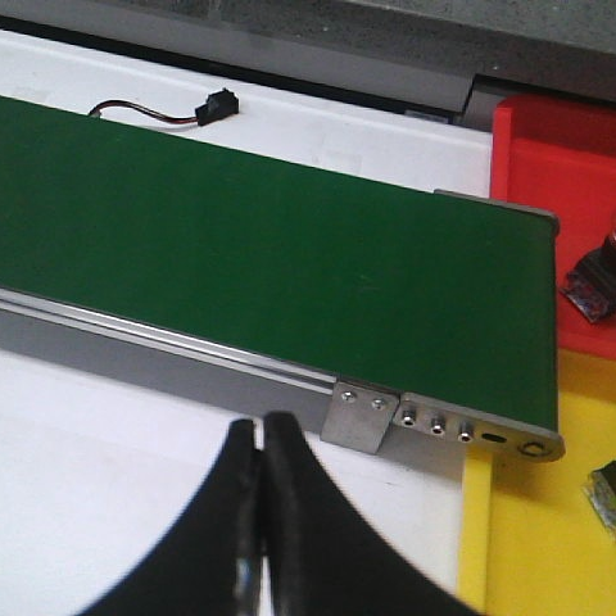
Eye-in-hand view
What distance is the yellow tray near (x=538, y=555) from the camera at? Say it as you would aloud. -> thirty-four centimetres
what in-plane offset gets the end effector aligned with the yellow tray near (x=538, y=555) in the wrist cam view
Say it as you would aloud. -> right by fifteen centimetres, down by eighteen centimetres
